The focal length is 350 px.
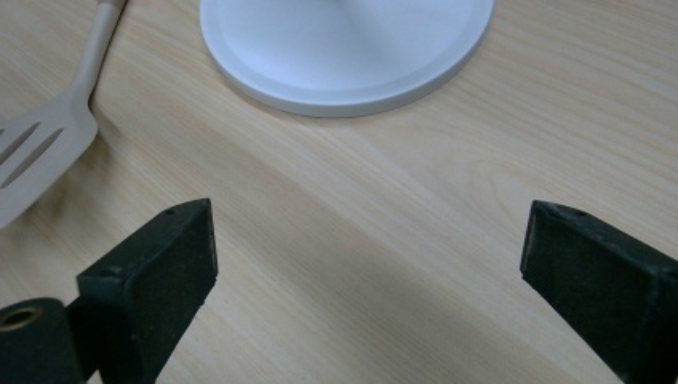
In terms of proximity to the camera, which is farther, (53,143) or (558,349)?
(53,143)

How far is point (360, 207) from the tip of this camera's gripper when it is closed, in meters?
0.082

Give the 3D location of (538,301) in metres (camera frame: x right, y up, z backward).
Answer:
(0.097, -0.054, -0.168)

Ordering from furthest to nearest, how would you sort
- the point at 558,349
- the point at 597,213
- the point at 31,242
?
the point at 31,242 → the point at 597,213 → the point at 558,349

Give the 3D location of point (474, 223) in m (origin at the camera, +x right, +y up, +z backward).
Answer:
(0.073, -0.017, -0.186)

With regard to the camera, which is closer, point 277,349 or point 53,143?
point 277,349

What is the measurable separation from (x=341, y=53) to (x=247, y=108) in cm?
7.1

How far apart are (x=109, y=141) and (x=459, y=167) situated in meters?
0.222

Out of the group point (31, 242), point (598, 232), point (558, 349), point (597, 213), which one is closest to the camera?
point (598, 232)

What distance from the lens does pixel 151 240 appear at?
0.072 metres

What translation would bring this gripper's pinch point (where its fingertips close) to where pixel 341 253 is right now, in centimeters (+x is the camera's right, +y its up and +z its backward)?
(-0.7, -2.7, -7.3)

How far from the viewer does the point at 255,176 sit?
0.208 metres

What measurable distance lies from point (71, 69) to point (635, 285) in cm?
33.4

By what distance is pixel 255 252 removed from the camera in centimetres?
19.0

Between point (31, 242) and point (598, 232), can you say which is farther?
point (31, 242)

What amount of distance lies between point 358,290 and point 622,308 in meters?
0.122

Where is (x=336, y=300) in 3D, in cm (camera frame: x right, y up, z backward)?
(-0.1, -5.5, -17.6)

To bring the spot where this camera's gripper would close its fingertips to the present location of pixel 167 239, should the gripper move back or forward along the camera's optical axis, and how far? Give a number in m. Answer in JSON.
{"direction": "back", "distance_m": 0.040}

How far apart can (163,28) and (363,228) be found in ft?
0.716

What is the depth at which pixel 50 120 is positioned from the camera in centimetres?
20.9

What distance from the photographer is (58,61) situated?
25.9cm

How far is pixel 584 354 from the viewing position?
0.158 metres

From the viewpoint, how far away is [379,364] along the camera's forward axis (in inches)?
6.44

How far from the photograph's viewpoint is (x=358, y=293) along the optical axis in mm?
177

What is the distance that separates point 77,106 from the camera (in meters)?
0.221

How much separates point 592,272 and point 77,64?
1.074 feet

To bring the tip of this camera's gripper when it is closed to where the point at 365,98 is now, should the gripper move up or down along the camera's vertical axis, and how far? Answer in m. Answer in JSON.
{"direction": "up", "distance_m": 0.062}
